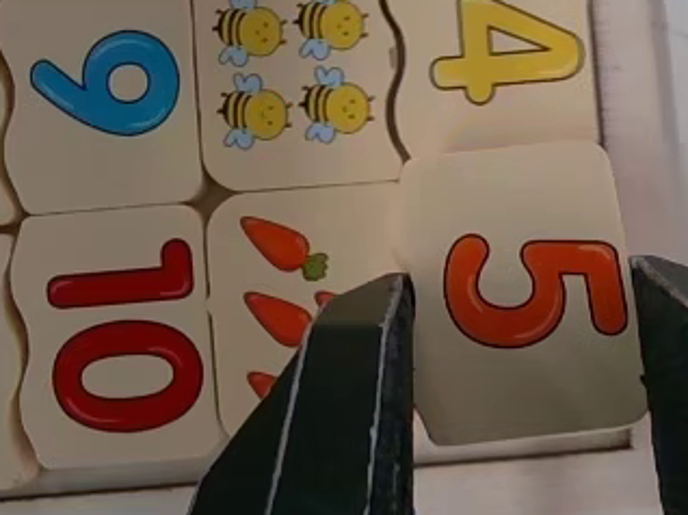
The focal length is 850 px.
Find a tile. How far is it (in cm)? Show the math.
Position in the image: (94, 35)
Endpoints: (13, 90), (194, 76)
Size in pixels = sqrt((194 - 13)^2 + (90 - 76)^2) = 182 px
Physical size: about 2.6 cm
Depth = focal length * physical size / size in pixels = 850 * 2.6 / 182 = 12.1 cm
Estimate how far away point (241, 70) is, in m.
0.119
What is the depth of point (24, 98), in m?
0.120
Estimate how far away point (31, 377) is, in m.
0.120
